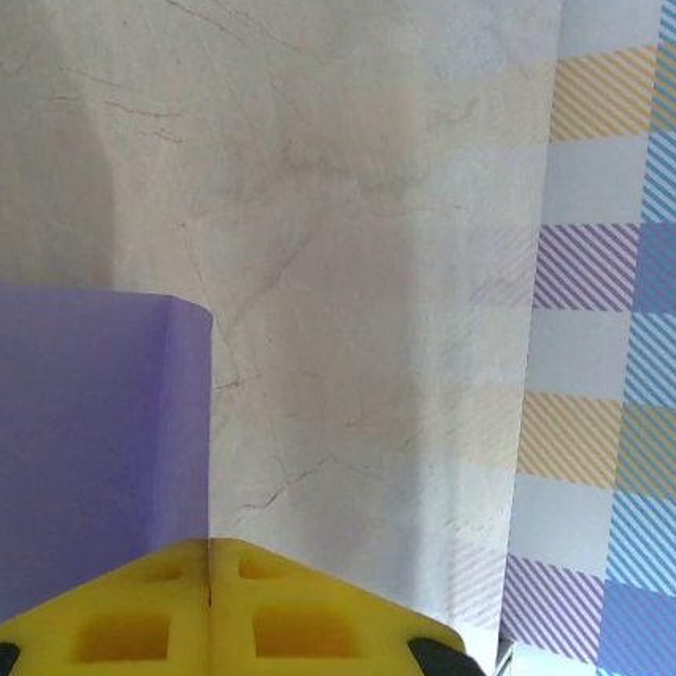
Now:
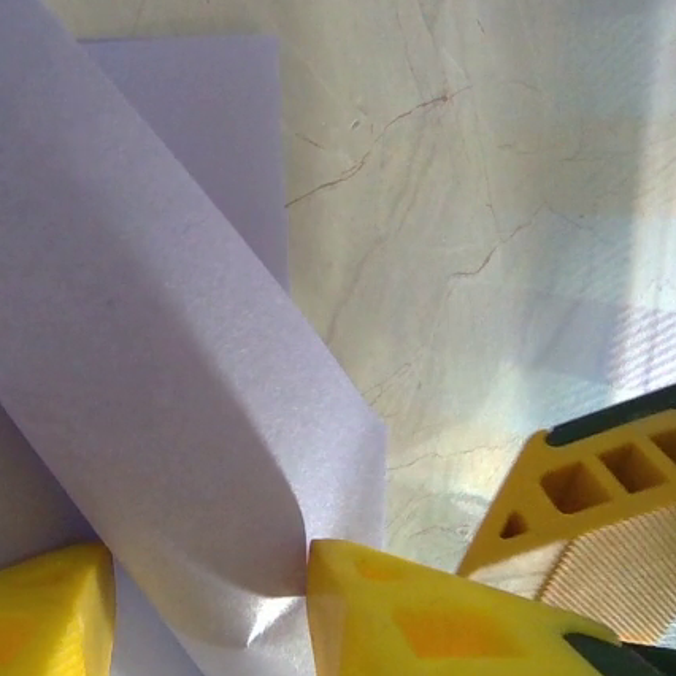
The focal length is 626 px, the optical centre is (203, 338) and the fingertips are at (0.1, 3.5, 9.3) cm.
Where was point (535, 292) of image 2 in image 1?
[323, 525]
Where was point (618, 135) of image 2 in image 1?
[399, 407]
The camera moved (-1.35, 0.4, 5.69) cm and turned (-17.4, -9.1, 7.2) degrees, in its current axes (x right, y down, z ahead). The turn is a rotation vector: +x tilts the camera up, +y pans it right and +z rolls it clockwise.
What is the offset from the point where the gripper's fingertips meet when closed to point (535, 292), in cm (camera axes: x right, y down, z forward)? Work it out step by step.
Match in image 1: (323, 525)
Lens distortion: small
With the camera's turn undone = (323, 525) rotated by (17.4, 9.1, -7.2) degrees = (435, 311)
Parallax in x = 435 - 535 = -100 px
Pixels from centre = 435 - 203 = 232 px
Depth = (focal length * move right - pixels from centre * move ahead) / parallax = (626 * (-1.35) - 232 * 5.69) / (-100) = (-845.1 - 1320.08) / (-100) = -2165.18 / (-100) = 21.7 cm
Right of the camera = (x - centre x) * depth / focal length = (535 - 203) * 21.7 / 626 = 11.5 cm
Down from the camera = (y - centre y) * depth / focal length = (292 - 338) * 21.7 / 626 = -1.6 cm
From the fingertips = (right, down, depth) - fingertips = (11.5, -1.6, 21.7) - (0.1, 3.5, 9.3) = (11.4, -5.1, 12.4) cm
Between the fingers? no
